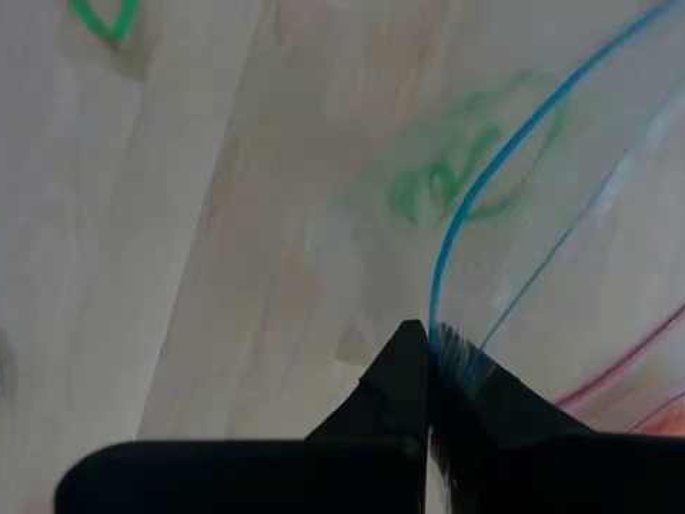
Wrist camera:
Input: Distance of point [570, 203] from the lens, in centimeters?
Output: Point [570, 203] sits about 25.0 cm away.
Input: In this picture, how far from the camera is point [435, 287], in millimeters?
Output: That's 248 mm.
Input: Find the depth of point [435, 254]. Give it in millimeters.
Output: That's 247 mm.
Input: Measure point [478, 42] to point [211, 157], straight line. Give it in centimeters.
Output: roughly 15.3 cm
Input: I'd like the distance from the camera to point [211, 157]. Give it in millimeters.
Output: That's 239 mm.
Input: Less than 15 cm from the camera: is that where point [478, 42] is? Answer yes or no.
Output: No
